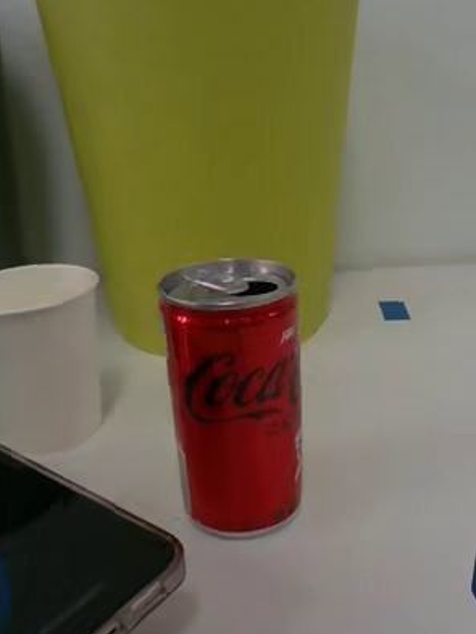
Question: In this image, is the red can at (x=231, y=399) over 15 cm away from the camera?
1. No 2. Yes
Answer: 2

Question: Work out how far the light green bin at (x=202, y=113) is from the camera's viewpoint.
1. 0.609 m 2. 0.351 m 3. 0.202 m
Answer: 2

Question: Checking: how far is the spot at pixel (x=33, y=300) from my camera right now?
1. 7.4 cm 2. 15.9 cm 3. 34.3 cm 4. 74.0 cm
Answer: 3

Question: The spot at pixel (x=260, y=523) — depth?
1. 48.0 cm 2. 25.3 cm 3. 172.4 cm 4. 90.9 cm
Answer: 2

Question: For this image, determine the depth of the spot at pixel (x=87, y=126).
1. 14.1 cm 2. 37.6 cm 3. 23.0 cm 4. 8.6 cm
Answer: 2

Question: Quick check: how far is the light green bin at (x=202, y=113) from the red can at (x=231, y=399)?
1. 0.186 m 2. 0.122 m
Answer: 1

